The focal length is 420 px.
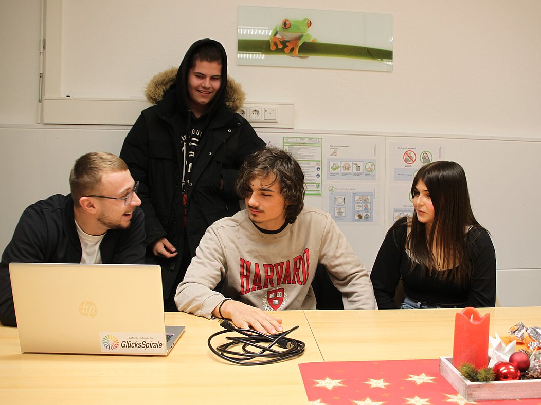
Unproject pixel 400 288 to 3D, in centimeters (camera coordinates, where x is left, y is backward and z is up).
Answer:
(-59, -192, -39)

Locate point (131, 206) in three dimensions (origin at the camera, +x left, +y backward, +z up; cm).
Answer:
(51, -154, -1)

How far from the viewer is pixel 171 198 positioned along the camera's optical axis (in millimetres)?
2144

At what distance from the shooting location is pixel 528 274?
2.71m

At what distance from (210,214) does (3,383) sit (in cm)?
130

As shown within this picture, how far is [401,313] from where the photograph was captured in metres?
1.45

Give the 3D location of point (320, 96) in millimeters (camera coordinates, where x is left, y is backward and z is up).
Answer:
(-293, -2495, 620)

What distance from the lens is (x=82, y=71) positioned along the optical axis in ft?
7.60

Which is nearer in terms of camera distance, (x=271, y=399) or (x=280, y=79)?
(x=271, y=399)

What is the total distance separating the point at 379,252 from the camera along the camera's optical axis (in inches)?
76.1

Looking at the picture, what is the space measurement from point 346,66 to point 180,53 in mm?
961

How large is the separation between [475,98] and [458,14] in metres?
0.51

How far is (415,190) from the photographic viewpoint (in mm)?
1909

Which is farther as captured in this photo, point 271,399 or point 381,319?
point 381,319

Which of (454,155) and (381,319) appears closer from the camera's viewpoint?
(381,319)

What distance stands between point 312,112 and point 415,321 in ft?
4.83

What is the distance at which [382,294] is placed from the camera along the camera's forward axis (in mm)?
1865

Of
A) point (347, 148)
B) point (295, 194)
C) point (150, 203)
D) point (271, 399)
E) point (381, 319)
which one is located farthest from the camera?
point (347, 148)

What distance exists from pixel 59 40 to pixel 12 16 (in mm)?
283

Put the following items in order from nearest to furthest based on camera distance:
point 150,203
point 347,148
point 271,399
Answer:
1. point 271,399
2. point 150,203
3. point 347,148

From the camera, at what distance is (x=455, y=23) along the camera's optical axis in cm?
260

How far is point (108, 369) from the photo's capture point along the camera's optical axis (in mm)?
968

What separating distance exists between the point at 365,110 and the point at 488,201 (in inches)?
37.7
